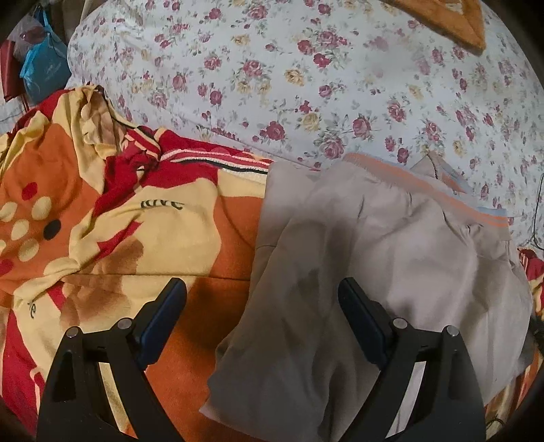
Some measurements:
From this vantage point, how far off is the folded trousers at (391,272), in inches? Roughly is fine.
4 in or so.
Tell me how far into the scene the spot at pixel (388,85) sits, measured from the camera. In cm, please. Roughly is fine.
19 cm, roughly.
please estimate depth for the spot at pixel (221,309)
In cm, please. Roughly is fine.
Its depth is about 14 cm.
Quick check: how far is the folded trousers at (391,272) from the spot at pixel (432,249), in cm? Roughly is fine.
That's roughly 5 cm.
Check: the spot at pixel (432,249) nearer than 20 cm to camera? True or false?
true
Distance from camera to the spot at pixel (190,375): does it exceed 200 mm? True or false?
false
